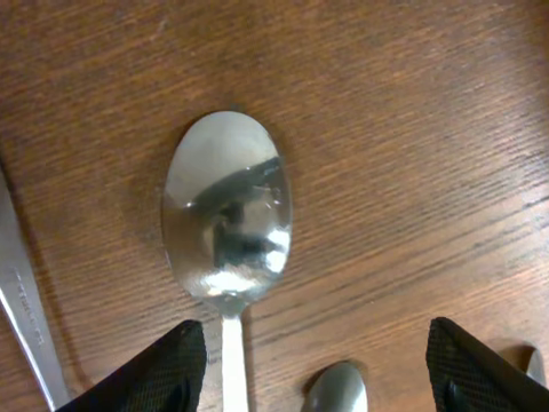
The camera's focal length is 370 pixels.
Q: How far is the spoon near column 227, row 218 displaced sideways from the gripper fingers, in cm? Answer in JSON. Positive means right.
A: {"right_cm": -2.9}
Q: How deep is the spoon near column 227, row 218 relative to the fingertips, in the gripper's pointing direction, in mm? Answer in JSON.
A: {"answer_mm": 36}
